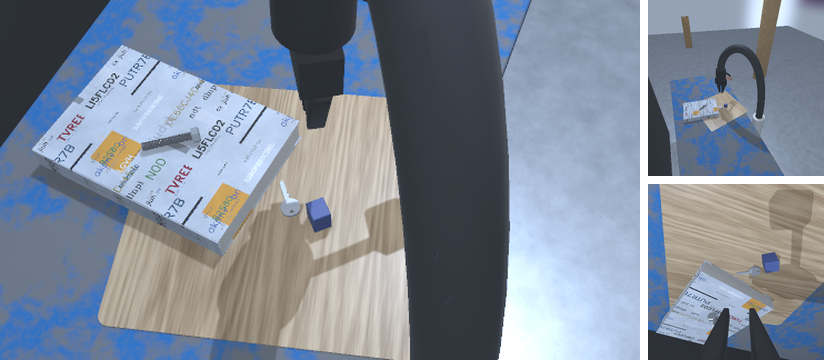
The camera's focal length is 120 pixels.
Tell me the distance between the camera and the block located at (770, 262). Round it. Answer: 18 centimetres.
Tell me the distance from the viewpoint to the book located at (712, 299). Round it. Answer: 22 centimetres.
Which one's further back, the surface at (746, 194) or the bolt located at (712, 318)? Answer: The bolt located at (712, 318).
